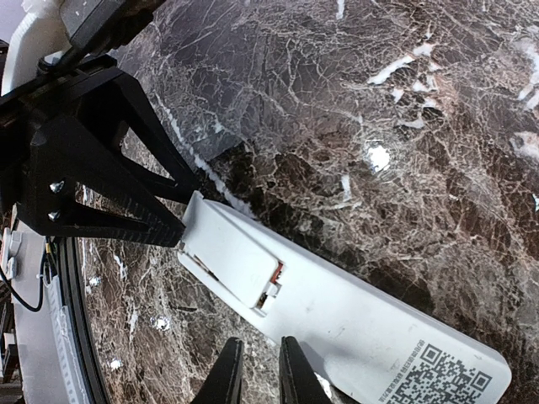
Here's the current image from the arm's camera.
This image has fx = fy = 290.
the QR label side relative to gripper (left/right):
right
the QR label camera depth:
65 mm
